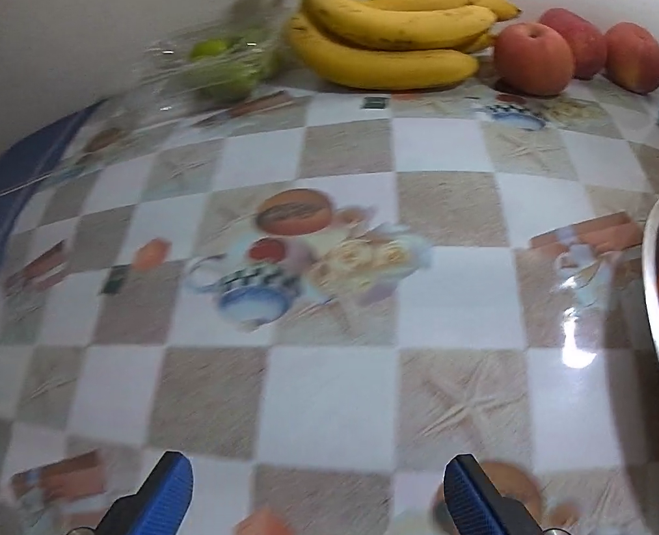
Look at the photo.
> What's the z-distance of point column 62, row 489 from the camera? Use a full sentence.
Measured from the camera, point column 62, row 489 is 17.6 centimeters away.
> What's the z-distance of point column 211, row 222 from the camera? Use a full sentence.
Measured from the camera, point column 211, row 222 is 27.1 centimeters away.
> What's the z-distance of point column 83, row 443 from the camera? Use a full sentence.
Measured from the camera, point column 83, row 443 is 19.2 centimeters away.
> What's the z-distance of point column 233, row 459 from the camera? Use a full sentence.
Measured from the camera, point column 233, row 459 is 17.6 centimeters away.
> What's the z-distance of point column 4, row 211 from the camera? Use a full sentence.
Measured from the camera, point column 4, row 211 is 38.6 centimeters away.
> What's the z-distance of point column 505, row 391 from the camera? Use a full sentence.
Measured from the camera, point column 505, row 391 is 17.3 centimeters away.
